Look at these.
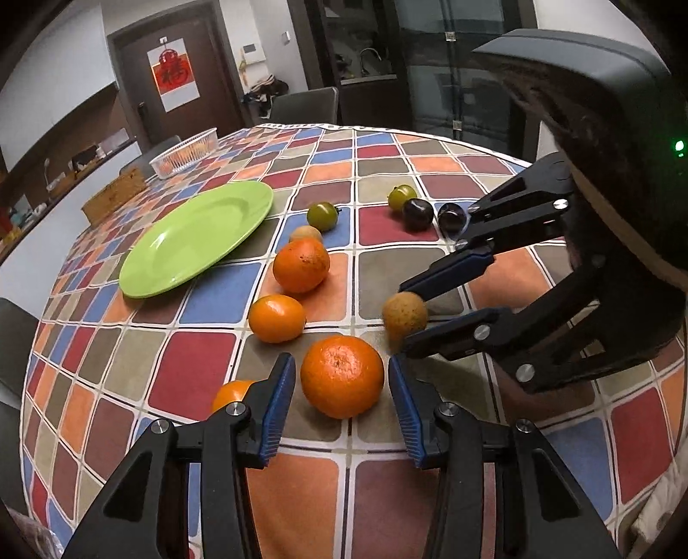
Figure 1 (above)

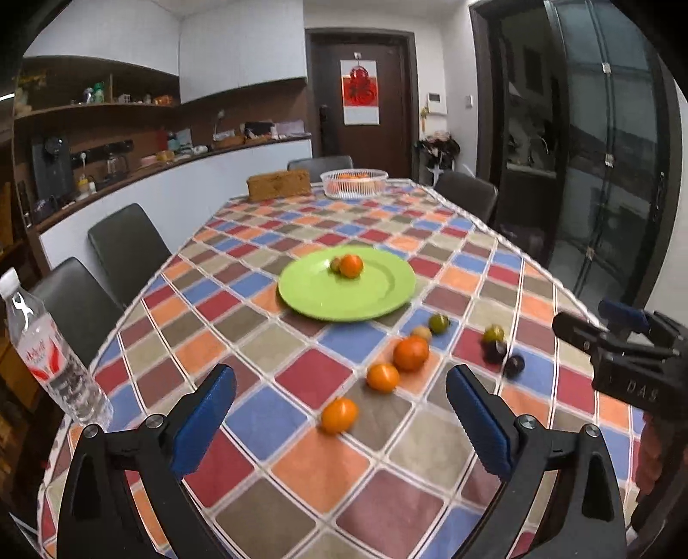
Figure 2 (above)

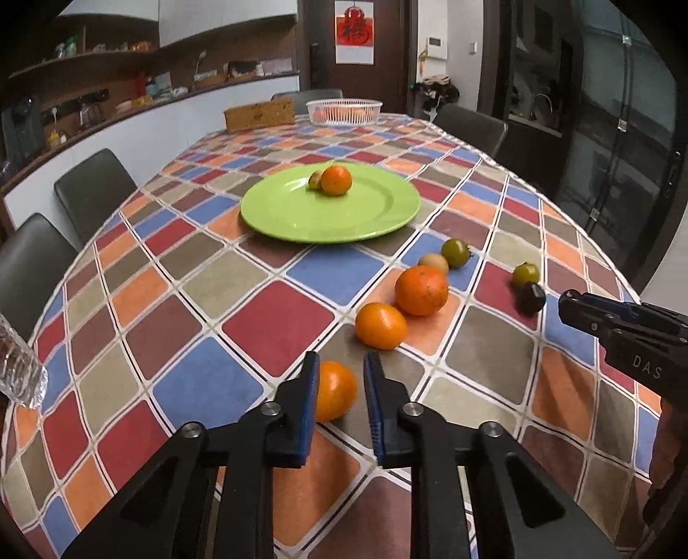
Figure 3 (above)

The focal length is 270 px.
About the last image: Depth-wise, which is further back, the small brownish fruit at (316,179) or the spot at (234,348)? The small brownish fruit at (316,179) is the more distant one.
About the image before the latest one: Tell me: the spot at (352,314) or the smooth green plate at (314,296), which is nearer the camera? The spot at (352,314).
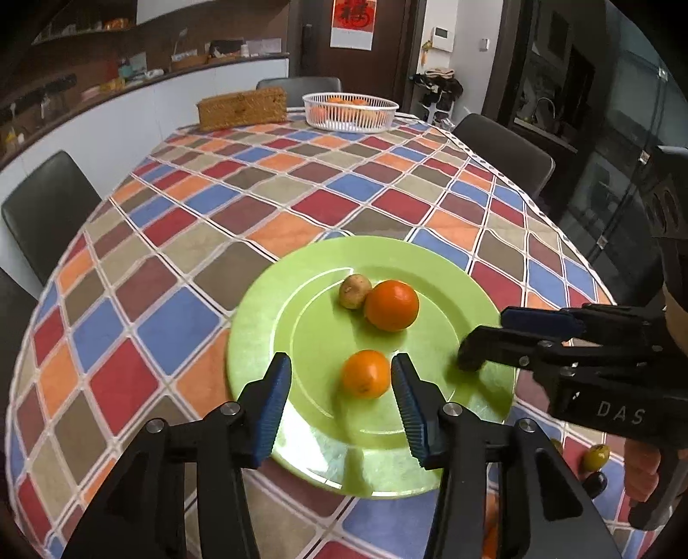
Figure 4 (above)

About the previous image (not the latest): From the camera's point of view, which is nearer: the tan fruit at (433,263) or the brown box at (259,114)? The tan fruit, I think.
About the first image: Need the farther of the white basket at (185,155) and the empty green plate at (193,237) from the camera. the white basket
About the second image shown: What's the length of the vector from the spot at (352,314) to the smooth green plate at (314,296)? Around 0.083 m.
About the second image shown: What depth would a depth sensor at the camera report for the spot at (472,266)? Close to 0.472 m.
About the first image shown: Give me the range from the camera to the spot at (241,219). Roughly 0.280 m from the viewpoint.
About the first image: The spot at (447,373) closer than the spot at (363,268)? yes
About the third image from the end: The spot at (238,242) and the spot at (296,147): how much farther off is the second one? It's 1.152 m deeper.
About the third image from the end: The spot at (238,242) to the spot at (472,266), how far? Somewhere around 0.556 m.
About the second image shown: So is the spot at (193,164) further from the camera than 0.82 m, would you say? yes
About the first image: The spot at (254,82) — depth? About 1.660 m from the camera.
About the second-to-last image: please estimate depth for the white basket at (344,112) Close to 0.700 m.
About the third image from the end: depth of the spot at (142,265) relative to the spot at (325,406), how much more By about 0.630 m.
